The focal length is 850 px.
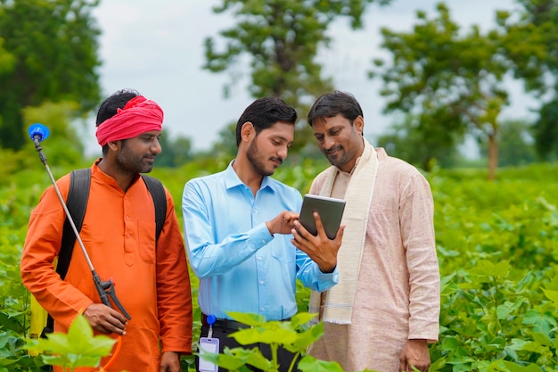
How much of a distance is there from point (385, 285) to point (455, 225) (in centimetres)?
352

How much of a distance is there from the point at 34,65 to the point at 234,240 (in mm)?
47693

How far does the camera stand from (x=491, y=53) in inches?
1478

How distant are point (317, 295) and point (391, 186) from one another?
0.56m

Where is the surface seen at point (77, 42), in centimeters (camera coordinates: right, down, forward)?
(-1191, -851, 5031)

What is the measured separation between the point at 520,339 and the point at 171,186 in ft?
40.7

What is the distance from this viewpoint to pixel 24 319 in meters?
3.77

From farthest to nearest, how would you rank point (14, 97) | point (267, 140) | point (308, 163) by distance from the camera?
point (14, 97), point (308, 163), point (267, 140)

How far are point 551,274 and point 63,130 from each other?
44751 millimetres

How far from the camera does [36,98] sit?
52281 mm

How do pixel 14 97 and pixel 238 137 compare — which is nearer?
pixel 238 137

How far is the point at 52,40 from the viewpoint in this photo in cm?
4809

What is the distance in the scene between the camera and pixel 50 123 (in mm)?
45406

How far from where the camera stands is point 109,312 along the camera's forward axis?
10.3 feet

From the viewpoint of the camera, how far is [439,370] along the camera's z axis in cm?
369

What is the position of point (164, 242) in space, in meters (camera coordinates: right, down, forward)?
(-0.47, 0.23, 3.48)

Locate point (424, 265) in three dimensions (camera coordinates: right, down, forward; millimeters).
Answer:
(596, 325, 3473)

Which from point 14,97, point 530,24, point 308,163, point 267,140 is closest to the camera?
point 267,140

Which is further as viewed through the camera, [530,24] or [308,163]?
[530,24]

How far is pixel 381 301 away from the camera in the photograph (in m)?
3.51

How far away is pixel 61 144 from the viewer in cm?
3650

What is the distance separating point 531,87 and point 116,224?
43.7 metres
